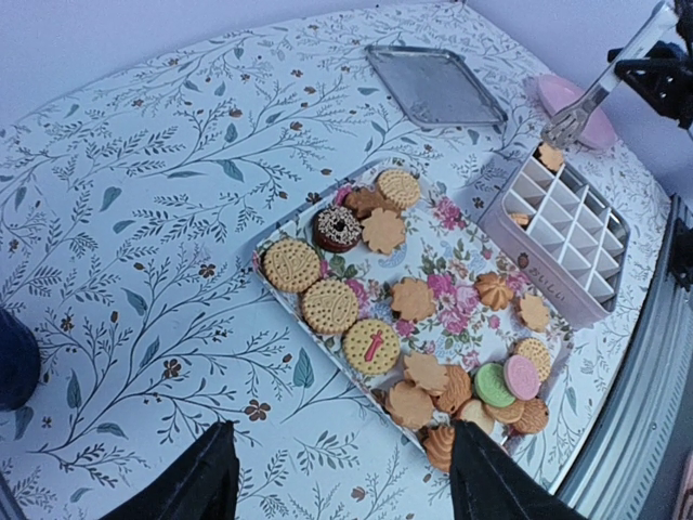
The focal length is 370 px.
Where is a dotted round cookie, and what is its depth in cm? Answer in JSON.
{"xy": [328, 303], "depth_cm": 30.4}
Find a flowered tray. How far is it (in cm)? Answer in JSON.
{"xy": [446, 251], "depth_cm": 37.0}
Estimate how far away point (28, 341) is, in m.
0.223
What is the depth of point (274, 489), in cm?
23.9
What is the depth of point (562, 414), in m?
0.316
